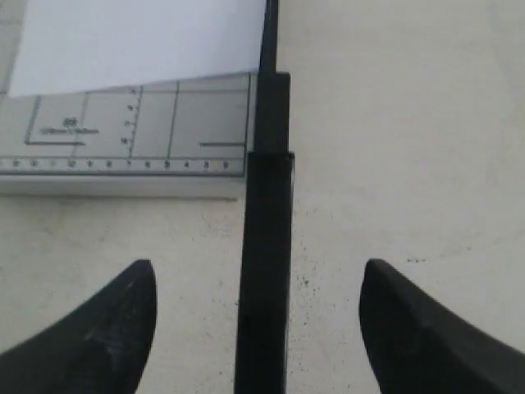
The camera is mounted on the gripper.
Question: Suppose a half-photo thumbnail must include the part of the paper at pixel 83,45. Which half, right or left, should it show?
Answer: Left

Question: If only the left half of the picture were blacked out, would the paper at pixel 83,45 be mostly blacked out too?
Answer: Yes

